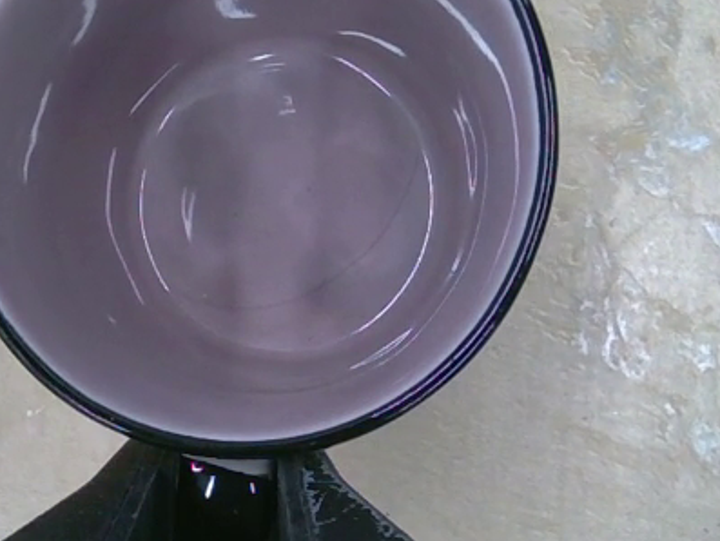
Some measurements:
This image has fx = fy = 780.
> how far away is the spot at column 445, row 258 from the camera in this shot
13.5 cm
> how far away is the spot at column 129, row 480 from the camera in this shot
10.1 cm
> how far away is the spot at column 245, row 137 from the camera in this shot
14.9 cm
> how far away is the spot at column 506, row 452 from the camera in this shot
20.6 cm
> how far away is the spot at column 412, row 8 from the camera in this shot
12.6 cm
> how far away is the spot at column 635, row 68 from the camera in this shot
21.8 cm
